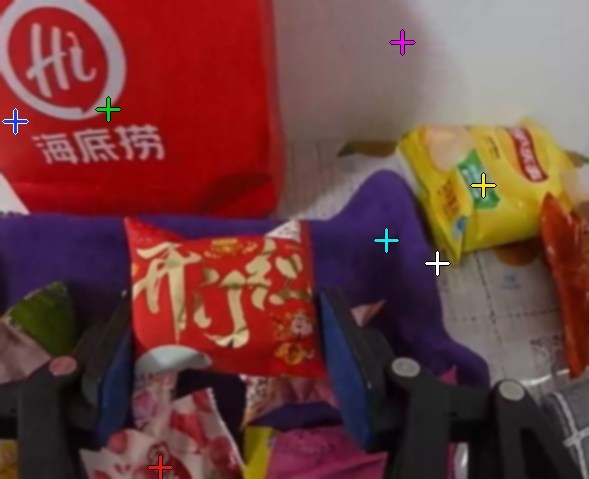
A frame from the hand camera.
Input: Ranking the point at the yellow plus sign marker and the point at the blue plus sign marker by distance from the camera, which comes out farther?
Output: the point at the yellow plus sign marker
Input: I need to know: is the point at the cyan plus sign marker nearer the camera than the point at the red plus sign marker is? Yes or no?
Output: no
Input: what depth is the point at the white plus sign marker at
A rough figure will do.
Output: 267 mm
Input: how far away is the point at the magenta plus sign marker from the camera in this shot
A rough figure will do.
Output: 278 mm
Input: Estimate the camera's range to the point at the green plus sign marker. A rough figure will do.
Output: 187 mm
